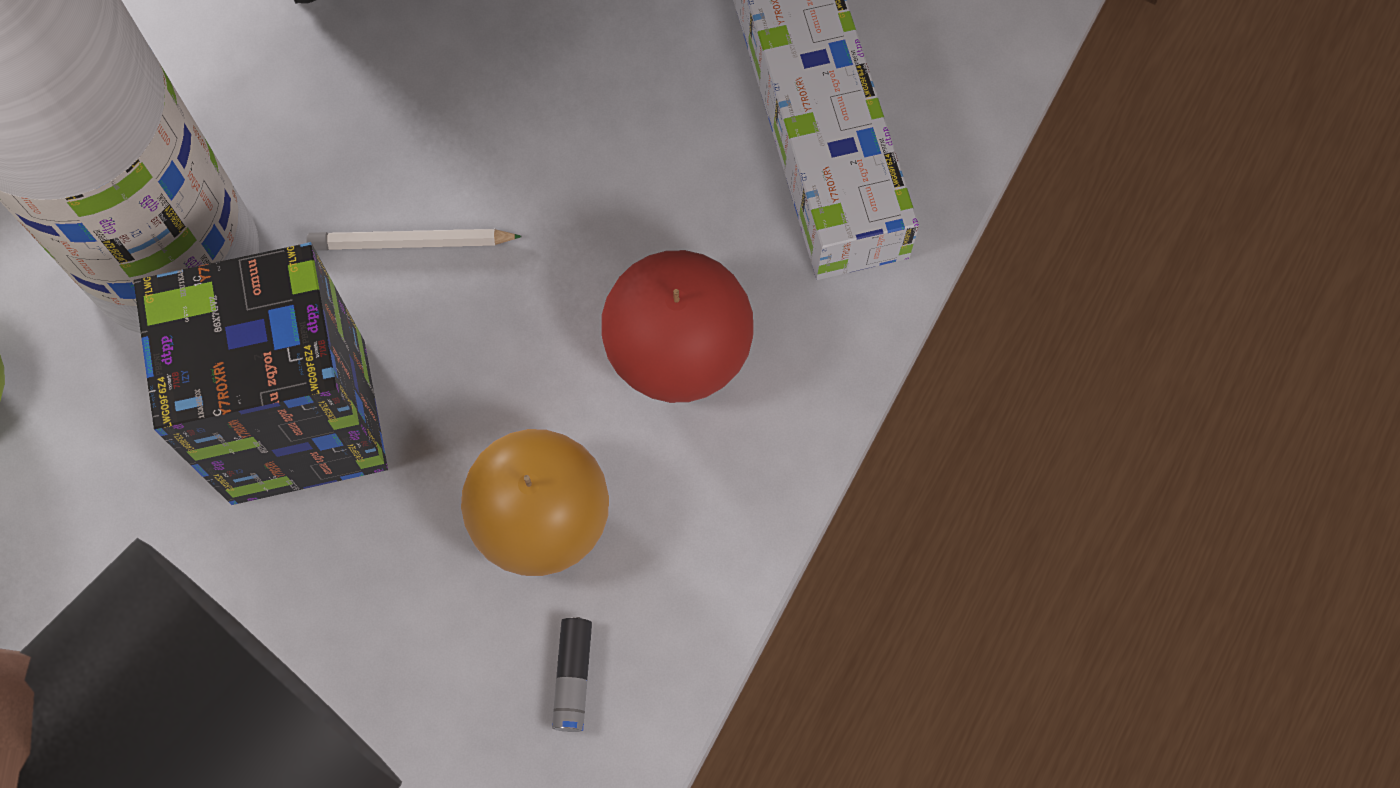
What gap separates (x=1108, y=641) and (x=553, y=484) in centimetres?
103.6

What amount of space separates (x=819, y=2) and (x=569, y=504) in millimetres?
290

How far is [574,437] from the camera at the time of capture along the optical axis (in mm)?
800

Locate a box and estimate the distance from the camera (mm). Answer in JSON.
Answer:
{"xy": [259, 374], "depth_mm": 683}

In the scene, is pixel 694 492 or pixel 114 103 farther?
pixel 694 492

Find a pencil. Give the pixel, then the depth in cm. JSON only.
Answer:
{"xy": [408, 239], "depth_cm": 82.5}

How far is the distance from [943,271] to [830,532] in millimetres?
862

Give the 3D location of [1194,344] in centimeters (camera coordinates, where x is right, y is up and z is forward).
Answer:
(51.7, 5.2, 173.2)

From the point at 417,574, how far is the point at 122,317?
191 millimetres

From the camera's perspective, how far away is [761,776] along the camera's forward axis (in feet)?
5.214

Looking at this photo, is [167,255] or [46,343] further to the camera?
[46,343]

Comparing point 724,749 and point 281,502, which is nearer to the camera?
point 281,502

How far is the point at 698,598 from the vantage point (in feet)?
2.542

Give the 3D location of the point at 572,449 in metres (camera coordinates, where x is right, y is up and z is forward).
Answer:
(-0.057, -0.025, 0.745)

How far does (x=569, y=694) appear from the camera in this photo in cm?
74.6

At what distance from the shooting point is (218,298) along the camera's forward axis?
2.277 feet

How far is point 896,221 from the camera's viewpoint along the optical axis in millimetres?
792

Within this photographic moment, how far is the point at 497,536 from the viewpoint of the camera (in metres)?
0.731

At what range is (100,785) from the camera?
388mm
